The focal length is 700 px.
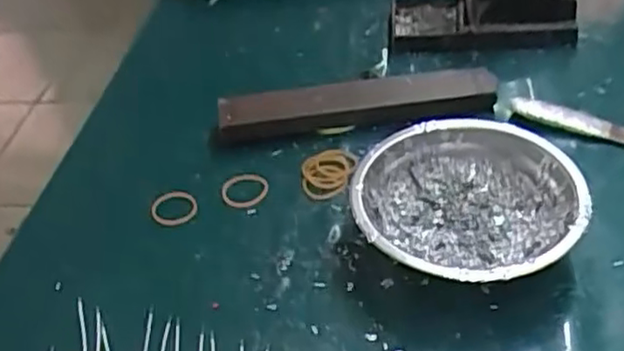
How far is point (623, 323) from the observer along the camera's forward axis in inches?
14.12

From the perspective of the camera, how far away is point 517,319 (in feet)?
1.213

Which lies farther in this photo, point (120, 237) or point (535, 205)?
point (120, 237)

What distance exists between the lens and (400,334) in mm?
366

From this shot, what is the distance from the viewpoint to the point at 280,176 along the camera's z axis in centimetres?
47.6

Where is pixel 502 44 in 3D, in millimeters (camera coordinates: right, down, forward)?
(143, -99, 525)

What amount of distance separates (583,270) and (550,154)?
2.64 inches

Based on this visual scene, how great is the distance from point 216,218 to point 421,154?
0.136 meters

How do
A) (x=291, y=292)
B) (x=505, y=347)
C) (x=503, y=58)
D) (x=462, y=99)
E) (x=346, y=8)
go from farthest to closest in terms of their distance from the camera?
(x=346, y=8)
(x=503, y=58)
(x=462, y=99)
(x=291, y=292)
(x=505, y=347)

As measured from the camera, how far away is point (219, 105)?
1.645 ft

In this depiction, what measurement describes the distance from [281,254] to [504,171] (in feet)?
0.478

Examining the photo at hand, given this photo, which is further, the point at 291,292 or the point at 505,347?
the point at 291,292

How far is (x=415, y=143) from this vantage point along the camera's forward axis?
42.9cm

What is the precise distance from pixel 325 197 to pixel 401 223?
2.38 inches

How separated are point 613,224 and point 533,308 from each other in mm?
78

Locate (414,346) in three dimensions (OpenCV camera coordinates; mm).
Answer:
(53, 89, 360)

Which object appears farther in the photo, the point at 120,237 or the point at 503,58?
the point at 503,58

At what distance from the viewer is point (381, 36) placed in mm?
586

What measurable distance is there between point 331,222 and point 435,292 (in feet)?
0.263

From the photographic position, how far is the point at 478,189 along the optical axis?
1.413 feet

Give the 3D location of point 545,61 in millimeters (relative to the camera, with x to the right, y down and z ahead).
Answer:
(181, -89, 543)

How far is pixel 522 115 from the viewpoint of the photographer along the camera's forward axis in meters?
0.473

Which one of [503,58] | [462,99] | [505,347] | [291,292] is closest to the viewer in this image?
[505,347]
